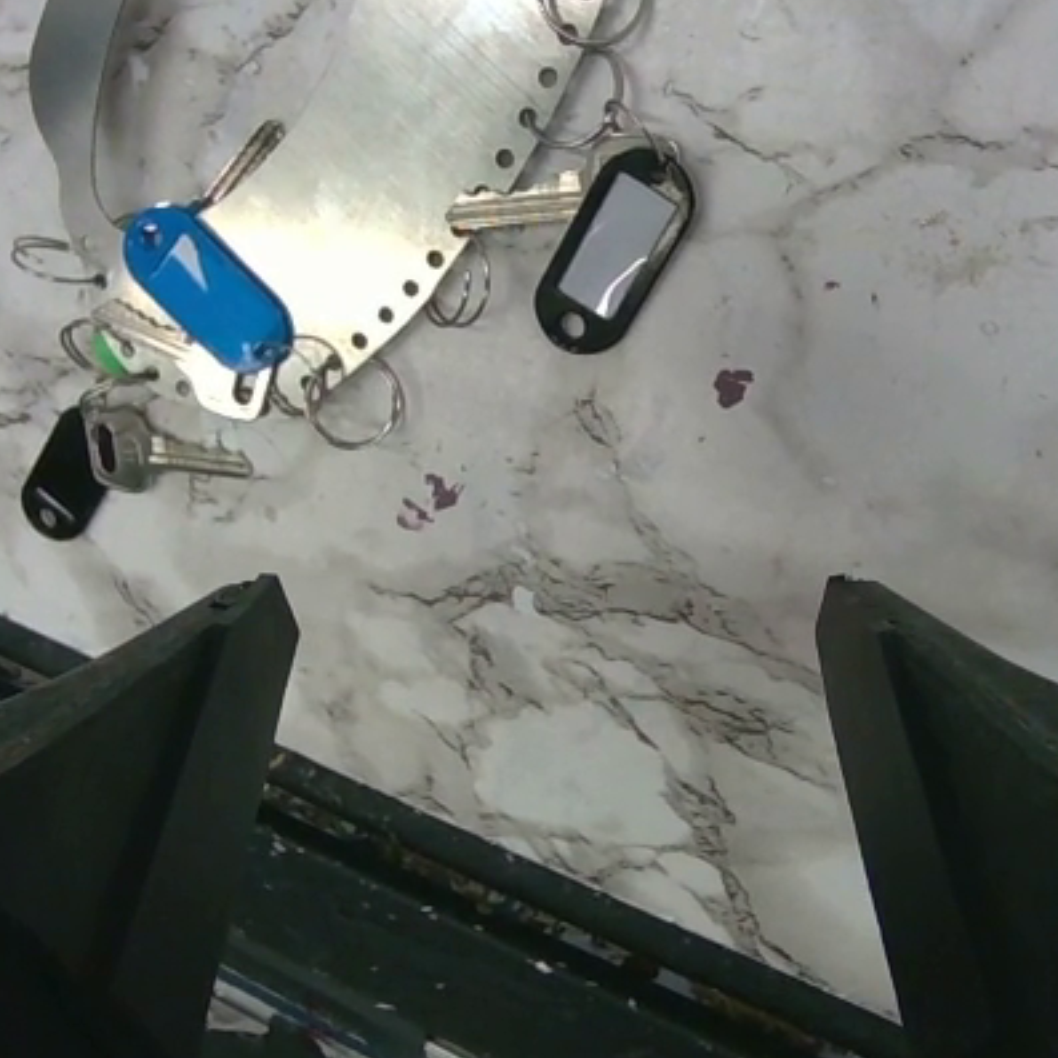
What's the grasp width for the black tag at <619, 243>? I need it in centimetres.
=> Roughly 2.3 cm.
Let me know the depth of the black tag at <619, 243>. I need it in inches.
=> Roughly 8.8 in.
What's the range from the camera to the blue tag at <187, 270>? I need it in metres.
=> Roughly 0.254 m.
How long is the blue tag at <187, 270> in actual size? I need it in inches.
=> Roughly 1.9 in.
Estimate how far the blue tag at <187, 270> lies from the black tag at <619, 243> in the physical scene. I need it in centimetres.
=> Roughly 10.9 cm.
